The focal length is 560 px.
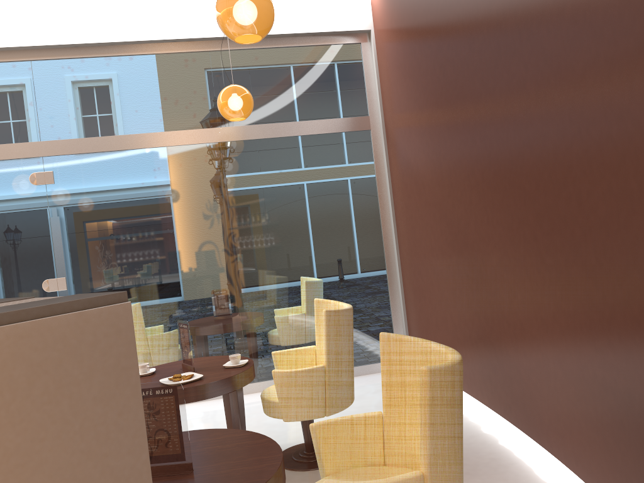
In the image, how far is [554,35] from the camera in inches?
101

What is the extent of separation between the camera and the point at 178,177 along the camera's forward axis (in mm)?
5412

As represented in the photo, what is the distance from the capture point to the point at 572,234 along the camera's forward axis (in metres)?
2.60

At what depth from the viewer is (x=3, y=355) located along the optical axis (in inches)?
18.3

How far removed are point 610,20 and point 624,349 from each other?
127 cm

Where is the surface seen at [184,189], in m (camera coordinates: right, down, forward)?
(-1.34, -0.50, 5.42)

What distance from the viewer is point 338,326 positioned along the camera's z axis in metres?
3.48

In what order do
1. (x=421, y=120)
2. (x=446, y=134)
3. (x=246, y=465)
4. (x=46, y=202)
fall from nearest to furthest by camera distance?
1. (x=246, y=465)
2. (x=446, y=134)
3. (x=421, y=120)
4. (x=46, y=202)

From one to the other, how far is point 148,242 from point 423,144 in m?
2.73

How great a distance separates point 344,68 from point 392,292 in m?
2.36

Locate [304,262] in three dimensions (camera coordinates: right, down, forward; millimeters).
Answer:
(-181, 213, 5626)

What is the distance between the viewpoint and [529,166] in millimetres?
3001

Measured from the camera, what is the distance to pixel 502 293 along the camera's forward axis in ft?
11.7

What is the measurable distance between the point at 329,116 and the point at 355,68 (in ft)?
1.88

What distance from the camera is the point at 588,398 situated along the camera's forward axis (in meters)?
2.63

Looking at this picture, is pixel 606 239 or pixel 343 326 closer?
pixel 606 239

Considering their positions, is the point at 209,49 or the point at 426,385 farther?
the point at 209,49

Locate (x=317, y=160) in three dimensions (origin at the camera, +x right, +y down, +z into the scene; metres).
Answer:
(-0.05, -0.82, 5.66)

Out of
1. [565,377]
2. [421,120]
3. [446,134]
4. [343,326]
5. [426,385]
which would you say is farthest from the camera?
[421,120]

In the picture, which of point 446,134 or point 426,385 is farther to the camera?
point 446,134

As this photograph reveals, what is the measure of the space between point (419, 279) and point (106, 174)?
3121 mm

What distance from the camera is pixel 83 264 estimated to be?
17.2 ft

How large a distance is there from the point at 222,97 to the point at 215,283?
6.14ft
